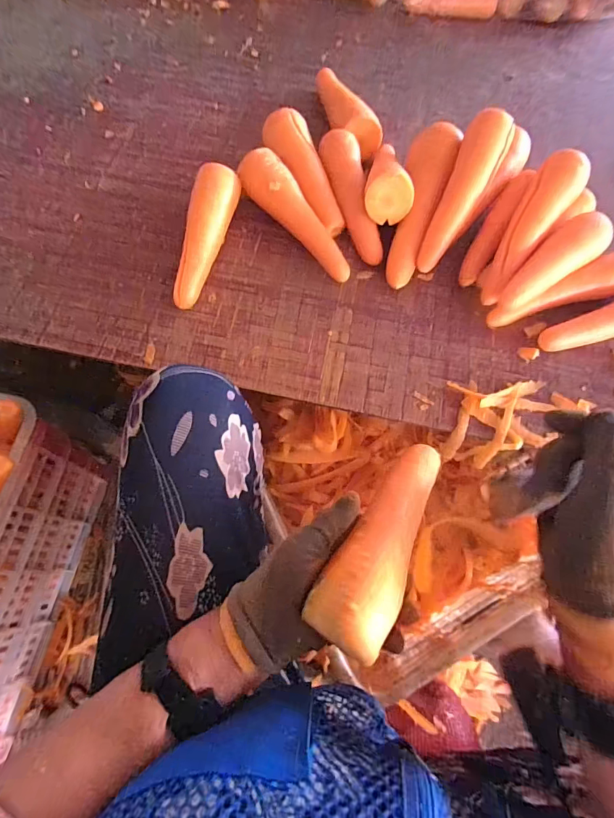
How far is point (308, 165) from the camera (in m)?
0.513
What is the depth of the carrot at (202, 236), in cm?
49.7
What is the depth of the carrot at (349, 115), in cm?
59.3
